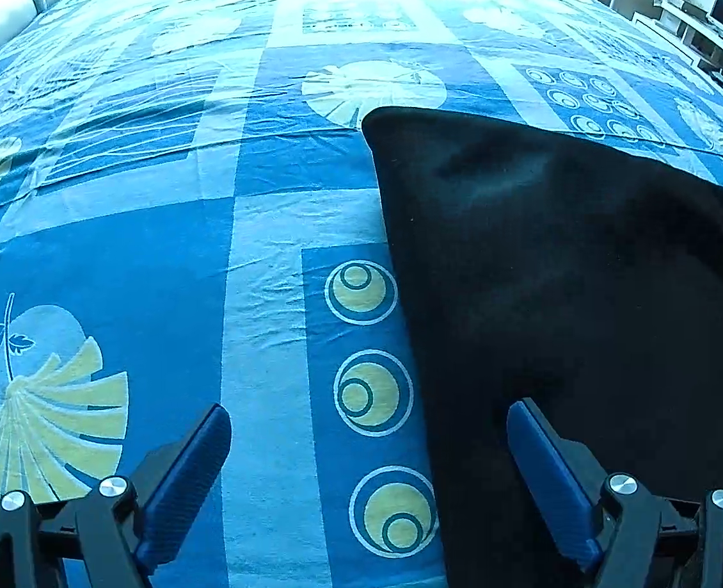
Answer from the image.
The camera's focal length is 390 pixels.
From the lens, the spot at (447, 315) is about 6.4 inches away.
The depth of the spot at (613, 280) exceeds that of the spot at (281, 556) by 2.1 inches.
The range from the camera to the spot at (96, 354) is 6.3 inches.
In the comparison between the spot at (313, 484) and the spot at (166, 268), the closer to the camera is the spot at (313, 484).
